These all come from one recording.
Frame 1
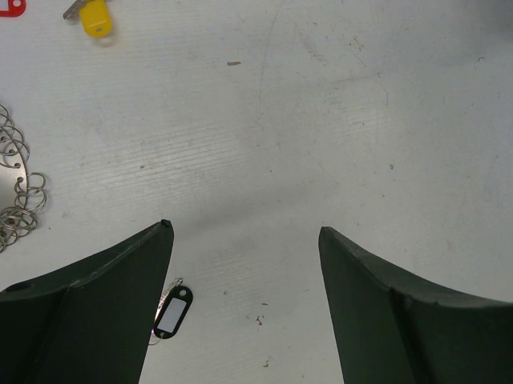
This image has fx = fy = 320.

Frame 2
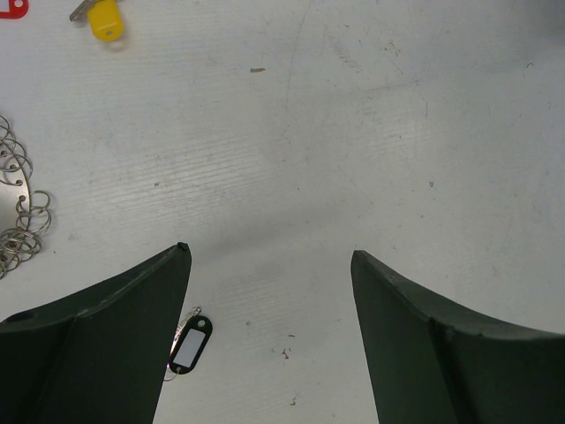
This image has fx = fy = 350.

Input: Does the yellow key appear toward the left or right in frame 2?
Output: left
